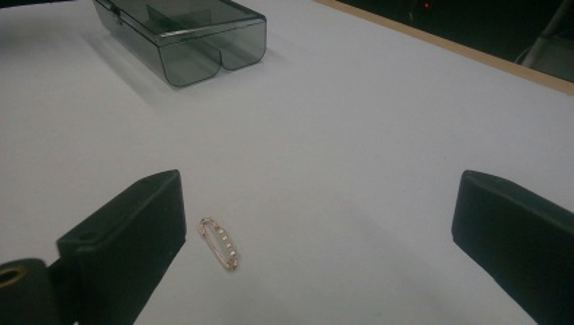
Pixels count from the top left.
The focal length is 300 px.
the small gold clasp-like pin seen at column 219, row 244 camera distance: 17.1 centimetres.
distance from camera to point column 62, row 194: 19.1 centimetres.
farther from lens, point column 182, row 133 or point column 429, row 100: Point column 429, row 100.
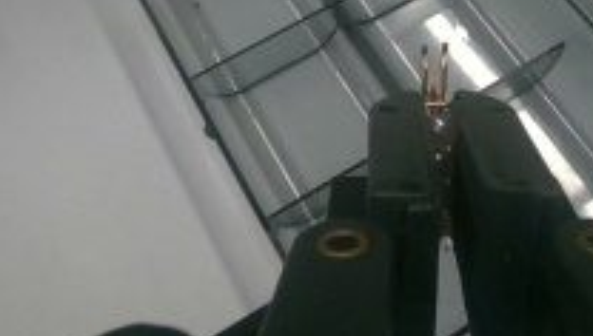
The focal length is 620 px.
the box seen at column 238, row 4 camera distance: 25.8 centimetres.
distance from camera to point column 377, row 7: 24.0 centimetres.
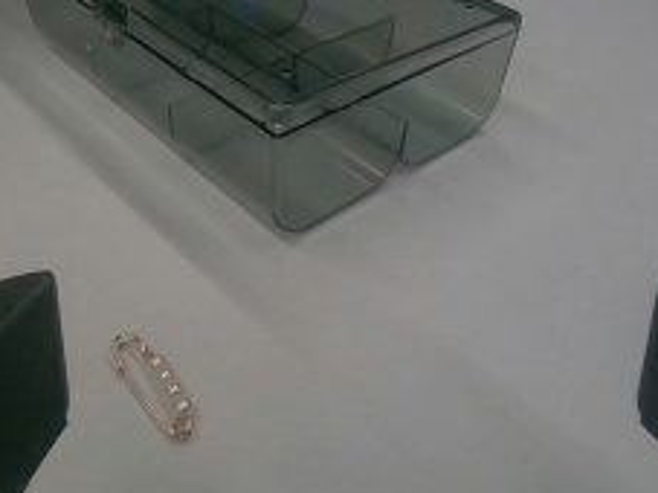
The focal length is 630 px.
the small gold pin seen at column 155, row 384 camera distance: 16.9 centimetres.
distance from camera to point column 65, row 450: 15.3 centimetres.
